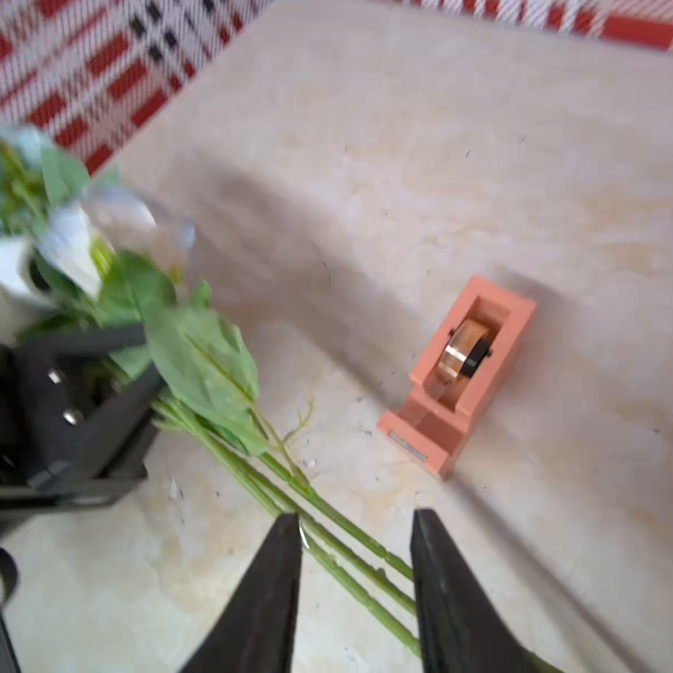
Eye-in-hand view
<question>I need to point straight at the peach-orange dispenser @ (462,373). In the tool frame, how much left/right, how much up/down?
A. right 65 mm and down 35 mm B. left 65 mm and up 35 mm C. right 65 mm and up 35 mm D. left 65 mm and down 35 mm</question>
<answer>A.</answer>
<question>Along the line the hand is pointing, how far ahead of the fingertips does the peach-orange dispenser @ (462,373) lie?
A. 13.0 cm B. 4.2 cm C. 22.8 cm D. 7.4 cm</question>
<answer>A.</answer>
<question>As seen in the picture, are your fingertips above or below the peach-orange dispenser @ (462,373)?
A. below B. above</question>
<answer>A.</answer>
